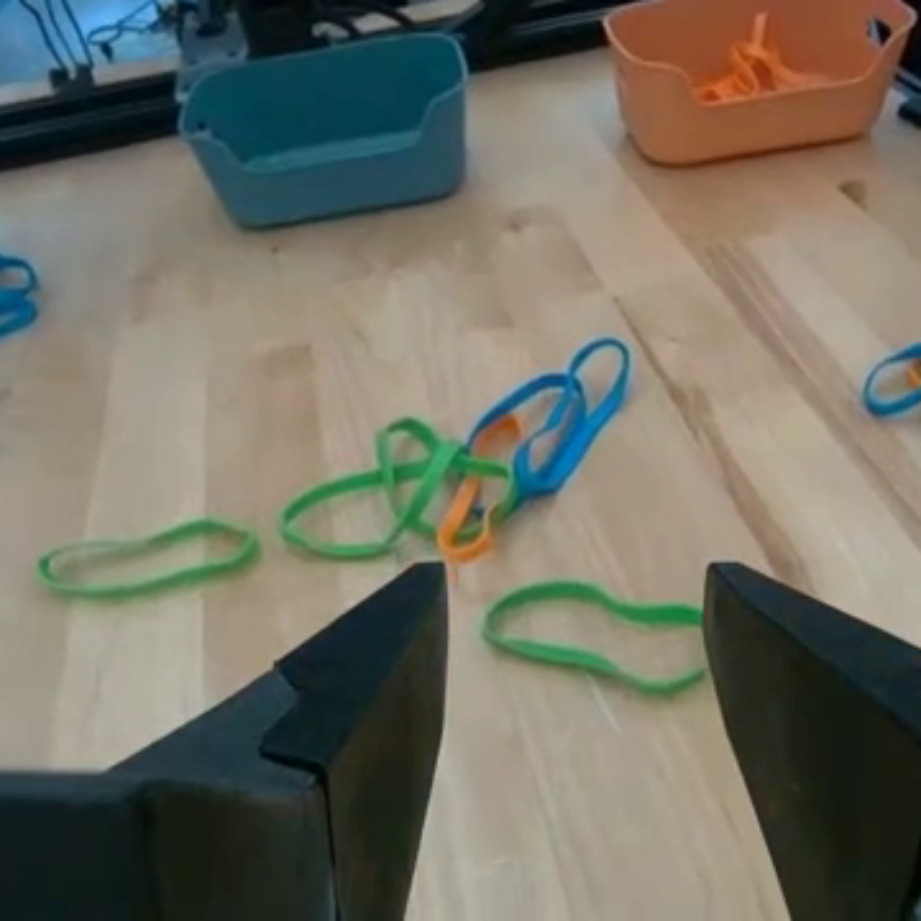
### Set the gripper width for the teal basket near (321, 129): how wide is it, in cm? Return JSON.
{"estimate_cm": 14.1}

